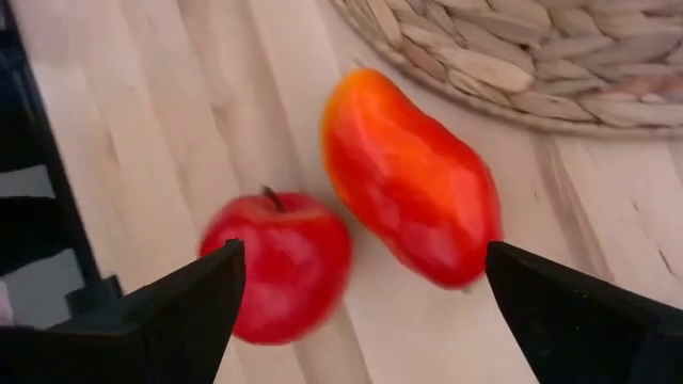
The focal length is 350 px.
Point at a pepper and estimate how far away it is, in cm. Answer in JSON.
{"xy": [411, 179], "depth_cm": 15.3}
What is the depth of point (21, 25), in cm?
28.0
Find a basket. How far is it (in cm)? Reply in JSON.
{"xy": [566, 65], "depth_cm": 16.4}
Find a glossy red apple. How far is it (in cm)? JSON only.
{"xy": [292, 233], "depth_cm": 16.3}
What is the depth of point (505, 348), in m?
0.195
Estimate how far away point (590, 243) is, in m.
0.178
